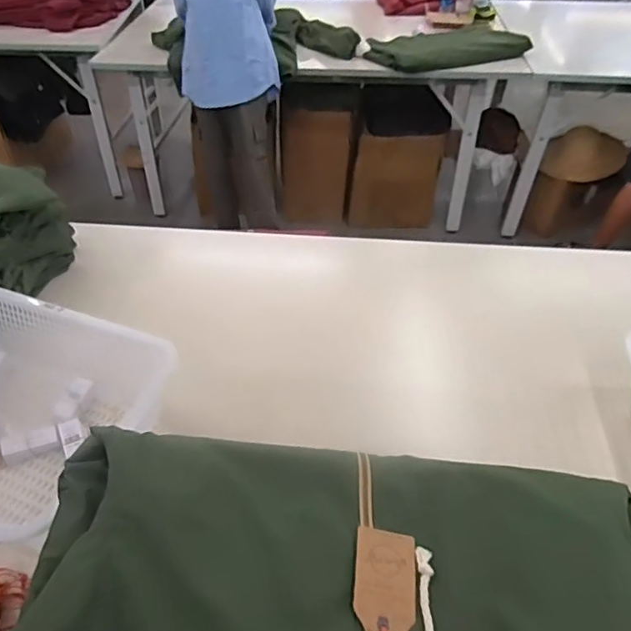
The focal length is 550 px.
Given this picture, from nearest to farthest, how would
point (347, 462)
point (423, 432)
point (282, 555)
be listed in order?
point (282, 555)
point (347, 462)
point (423, 432)

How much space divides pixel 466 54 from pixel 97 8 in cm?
152.8

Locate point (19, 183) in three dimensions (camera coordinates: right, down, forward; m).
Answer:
(-0.558, -0.242, 1.029)

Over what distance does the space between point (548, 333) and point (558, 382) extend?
17.8 centimetres

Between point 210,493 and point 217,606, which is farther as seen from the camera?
point 210,493

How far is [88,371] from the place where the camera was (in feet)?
3.00

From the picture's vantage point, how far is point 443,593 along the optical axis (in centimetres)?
50.1

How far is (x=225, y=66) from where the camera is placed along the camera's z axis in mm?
2136

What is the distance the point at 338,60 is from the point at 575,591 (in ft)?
7.28

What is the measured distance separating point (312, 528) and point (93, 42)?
8.137 ft

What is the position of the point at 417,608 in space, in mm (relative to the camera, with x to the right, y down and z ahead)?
(94, 274, 494)

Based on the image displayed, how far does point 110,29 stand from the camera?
96.09 inches

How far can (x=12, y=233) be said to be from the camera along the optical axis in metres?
1.01

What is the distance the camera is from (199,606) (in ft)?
1.45

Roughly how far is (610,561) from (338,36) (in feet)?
7.47

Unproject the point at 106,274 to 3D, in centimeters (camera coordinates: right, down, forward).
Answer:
(-44.9, -8.1, 116.1)

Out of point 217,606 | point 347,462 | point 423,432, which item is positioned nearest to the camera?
point 217,606

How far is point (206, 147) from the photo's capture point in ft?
7.80

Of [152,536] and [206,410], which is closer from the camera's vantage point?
[152,536]

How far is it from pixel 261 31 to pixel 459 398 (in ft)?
5.74

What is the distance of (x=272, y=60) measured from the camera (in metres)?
2.20

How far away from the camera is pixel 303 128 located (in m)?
2.60

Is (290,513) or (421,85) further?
(421,85)
